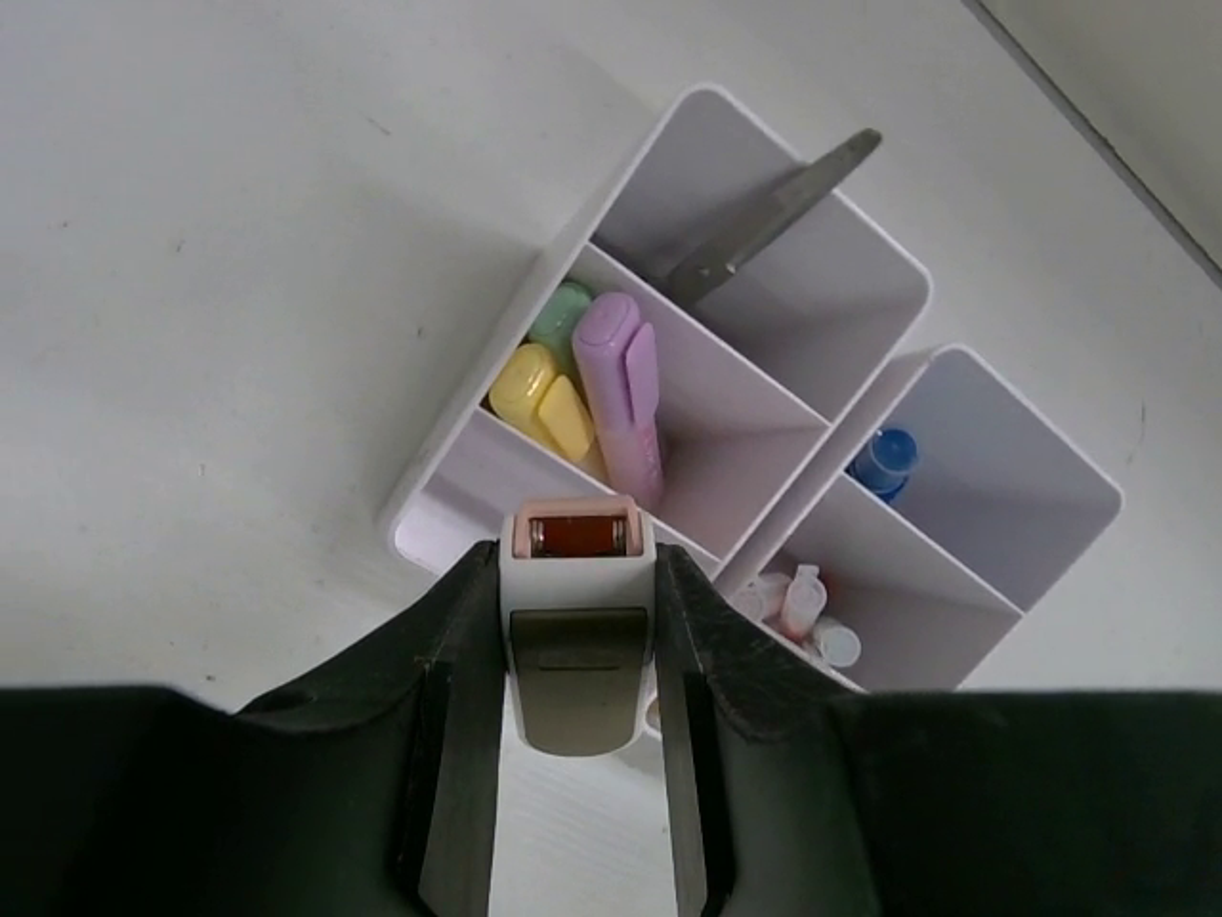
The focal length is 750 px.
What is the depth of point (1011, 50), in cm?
42.7
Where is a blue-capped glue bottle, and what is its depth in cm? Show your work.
Location: (884, 461)
Edge pixels: (867, 486), (910, 435)
Size in the image = √((910 − 867)² + (486 − 435)²) = 67 px
Actual size ≈ 2.1 cm
Distance from the camera = focal length × actual size / size in the image = 750 × 2.1 / 67 = 23.5 cm
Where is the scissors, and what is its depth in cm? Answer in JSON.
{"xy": [764, 209], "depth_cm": 21.6}
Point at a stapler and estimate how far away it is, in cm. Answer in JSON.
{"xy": [575, 629], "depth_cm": 12.9}
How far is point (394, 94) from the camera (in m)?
0.29
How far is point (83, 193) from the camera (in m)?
0.25
